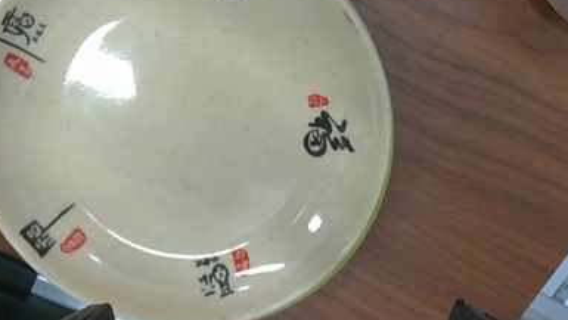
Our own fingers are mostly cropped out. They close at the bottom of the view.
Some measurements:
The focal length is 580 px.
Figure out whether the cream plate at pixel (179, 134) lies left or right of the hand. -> left
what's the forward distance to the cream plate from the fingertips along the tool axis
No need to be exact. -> around 9 centimetres
